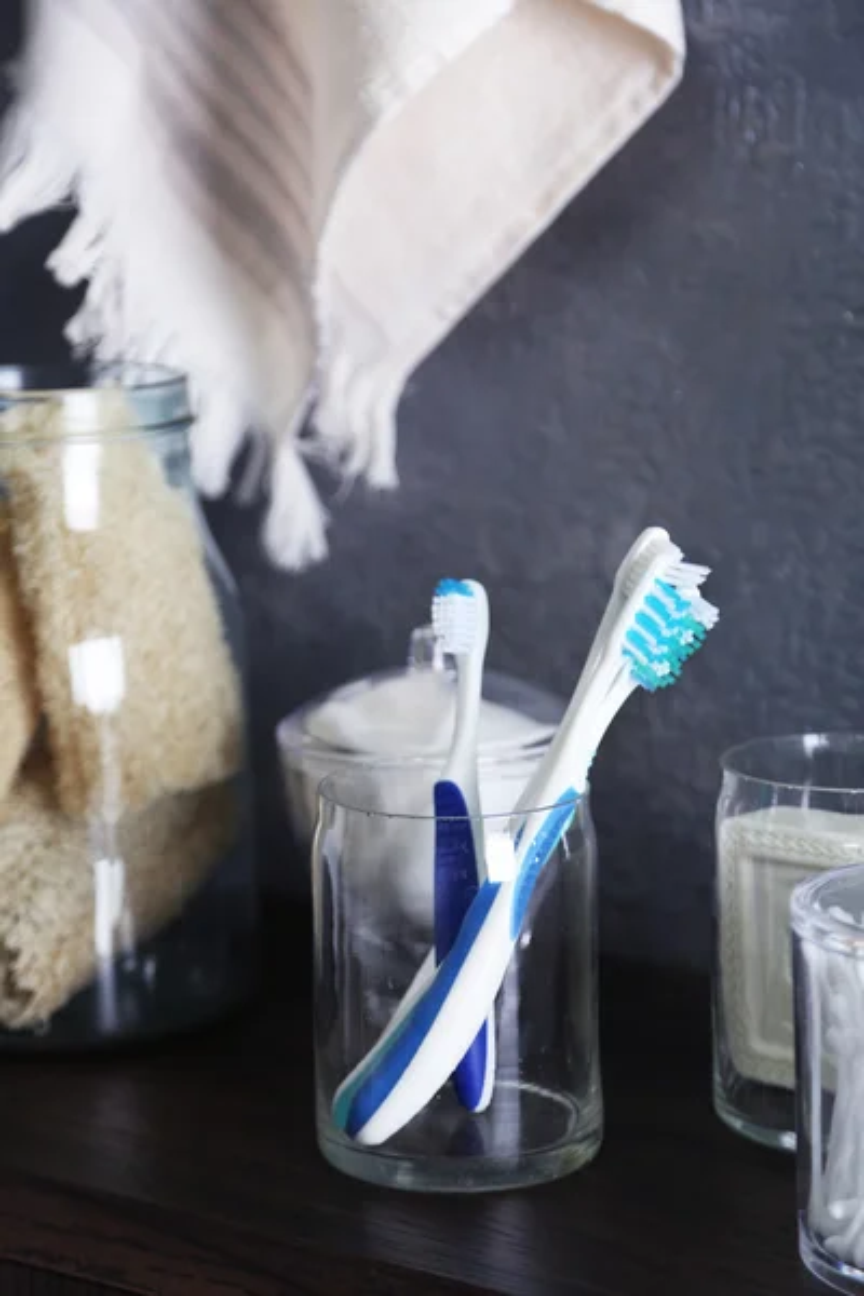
<question>Does the glass tumbler at [400, 953] fit in 3 cm of space side to side? Answer yes or no.</question>
<answer>no</answer>
<question>Does the blue toothbrush at [463, 811] fit in 2.4 cm of space side to side? Answer yes or no.</question>
<answer>yes</answer>
<question>the depth at the glass tumbler at [400, 953]? Reply in plain English.</question>
<answer>Roughly 76.1 cm from the viewpoint.</answer>
<question>Please, the length of the blue toothbrush at [463, 811]? Reply in plain English.</question>
<answer>That's around 14.1 cm.</answer>
<question>I want to know how far the toothbrush handle at [452, 919] is from the camera. Reply in plain English.</question>
<answer>It's about 73.8 cm away.</answer>
